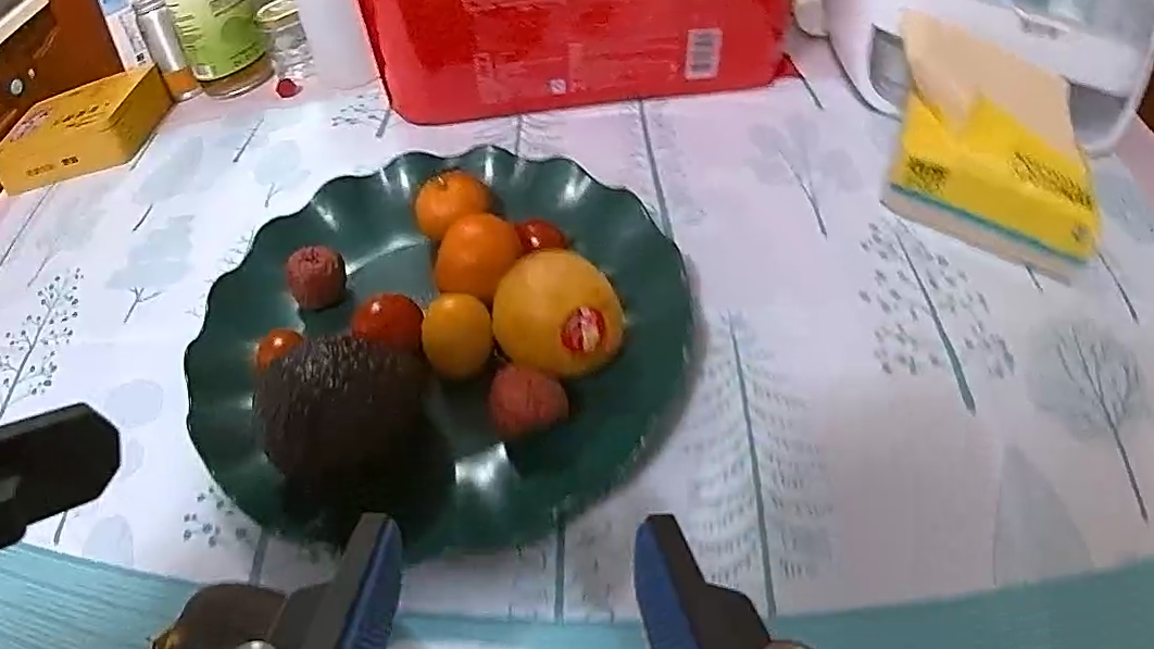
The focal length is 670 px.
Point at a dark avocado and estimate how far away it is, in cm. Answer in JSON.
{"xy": [336, 407], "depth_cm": 23.9}
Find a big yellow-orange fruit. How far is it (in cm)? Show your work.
Pixel: (559, 313)
Edge pixels: (495, 292), (624, 332)
Size in pixels = sqrt((624 - 495)^2 + (332 - 292)^2) = 135 px
True size ≈ 5.6 cm
Depth = focal length * true size / size in pixels = 670 * 5.6 / 135 = 27.8 cm
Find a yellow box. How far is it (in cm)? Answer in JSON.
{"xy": [93, 127], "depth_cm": 45.9}
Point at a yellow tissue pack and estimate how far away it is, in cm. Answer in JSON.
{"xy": [988, 161], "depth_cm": 28.5}
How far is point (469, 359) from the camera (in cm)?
28.1
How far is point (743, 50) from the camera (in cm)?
39.7
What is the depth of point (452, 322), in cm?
27.9
